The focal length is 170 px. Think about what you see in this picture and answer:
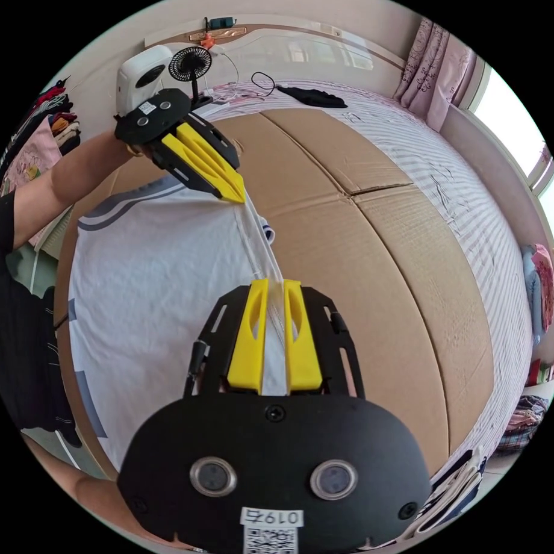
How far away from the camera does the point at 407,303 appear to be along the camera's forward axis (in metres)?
0.264

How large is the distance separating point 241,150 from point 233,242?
0.319m

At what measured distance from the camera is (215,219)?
29.5 cm

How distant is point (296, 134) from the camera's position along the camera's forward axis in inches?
17.35

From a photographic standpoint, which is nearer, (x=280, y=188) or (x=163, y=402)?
(x=163, y=402)

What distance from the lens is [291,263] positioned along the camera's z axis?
0.278 m

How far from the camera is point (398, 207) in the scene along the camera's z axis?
348 mm

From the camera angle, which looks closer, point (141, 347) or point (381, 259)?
point (141, 347)

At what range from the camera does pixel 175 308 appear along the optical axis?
237 mm

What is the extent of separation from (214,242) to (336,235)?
224mm

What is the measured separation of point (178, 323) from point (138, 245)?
190 millimetres

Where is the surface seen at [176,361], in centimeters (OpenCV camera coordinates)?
(-15.3, 12.6, 21.1)

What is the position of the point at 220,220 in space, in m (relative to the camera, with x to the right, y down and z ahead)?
(-0.105, -0.106, 0.295)

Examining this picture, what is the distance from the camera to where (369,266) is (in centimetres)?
28.5

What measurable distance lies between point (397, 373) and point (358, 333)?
0.112 m

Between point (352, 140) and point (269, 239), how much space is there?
539 mm

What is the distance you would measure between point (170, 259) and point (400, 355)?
44.2 cm

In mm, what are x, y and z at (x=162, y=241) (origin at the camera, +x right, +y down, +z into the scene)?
(-217, -68, 274)

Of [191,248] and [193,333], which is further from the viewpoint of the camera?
[191,248]

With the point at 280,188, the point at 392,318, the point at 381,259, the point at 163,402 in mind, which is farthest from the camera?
the point at 280,188

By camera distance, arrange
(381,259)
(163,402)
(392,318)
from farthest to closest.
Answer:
(381,259), (392,318), (163,402)

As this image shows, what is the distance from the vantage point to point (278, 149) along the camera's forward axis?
40.2cm

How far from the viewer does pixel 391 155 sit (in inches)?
20.05
